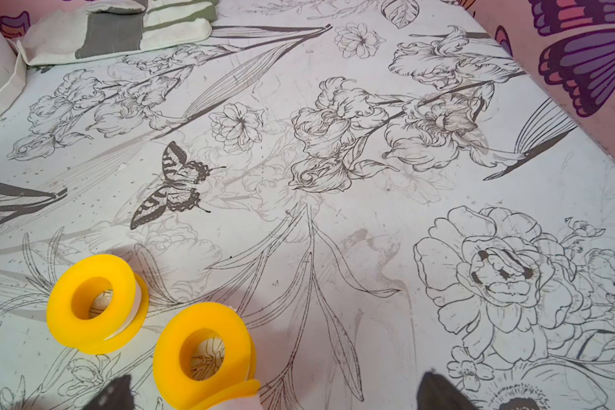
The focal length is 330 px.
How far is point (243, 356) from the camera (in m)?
0.195
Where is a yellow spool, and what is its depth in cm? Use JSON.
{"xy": [203, 322], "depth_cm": 20.8}
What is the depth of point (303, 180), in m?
0.288
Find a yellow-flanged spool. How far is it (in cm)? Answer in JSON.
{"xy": [101, 334], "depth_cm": 20.7}
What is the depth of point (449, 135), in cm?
30.0
